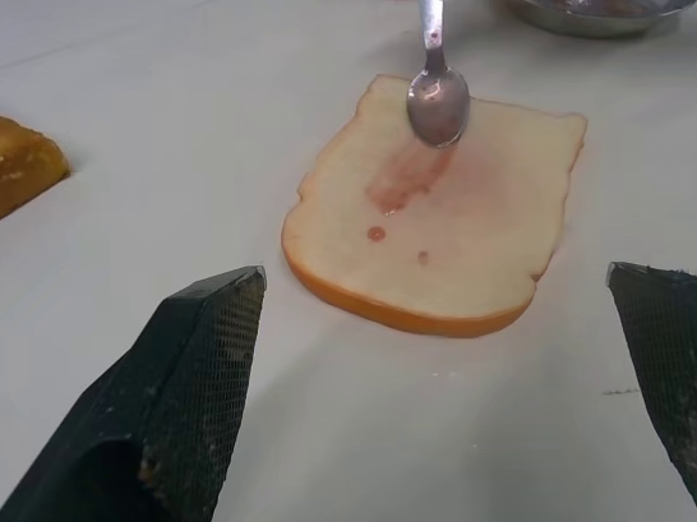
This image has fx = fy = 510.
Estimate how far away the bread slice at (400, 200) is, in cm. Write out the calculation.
True size ≈ 10.2 cm
Endpoints: (303, 178), (559, 238)
Size in pixels = √((559 − 303)² + (238 − 178)²) = 263 px
Distance = focal length × true size ÷ size in pixels = 510 × 10.2 ÷ 263 = 19.8 cm
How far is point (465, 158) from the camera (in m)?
0.22
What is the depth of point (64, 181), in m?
0.22
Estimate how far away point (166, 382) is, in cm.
6.1
